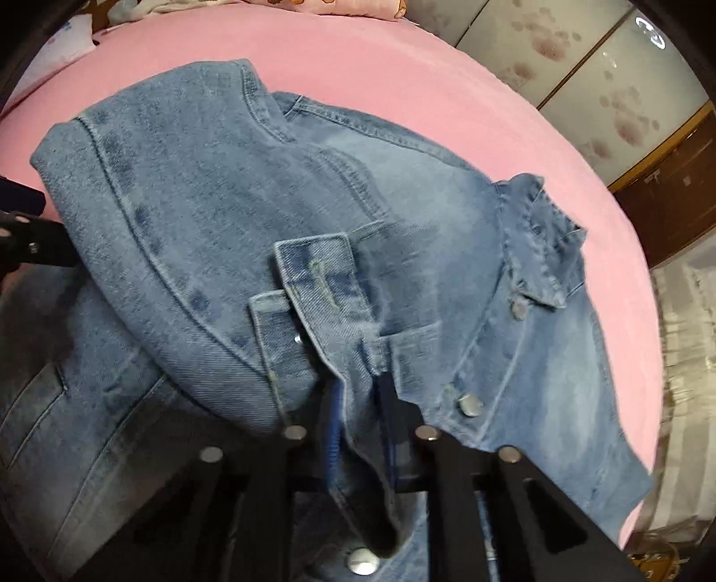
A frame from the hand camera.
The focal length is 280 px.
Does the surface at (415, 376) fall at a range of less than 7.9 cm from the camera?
no
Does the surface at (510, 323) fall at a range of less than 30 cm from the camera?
yes
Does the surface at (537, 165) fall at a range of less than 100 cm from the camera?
yes
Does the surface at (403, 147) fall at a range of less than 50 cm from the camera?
yes
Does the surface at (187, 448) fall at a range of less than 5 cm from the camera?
no
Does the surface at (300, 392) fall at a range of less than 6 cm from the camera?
no
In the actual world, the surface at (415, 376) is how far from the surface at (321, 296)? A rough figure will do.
6 cm
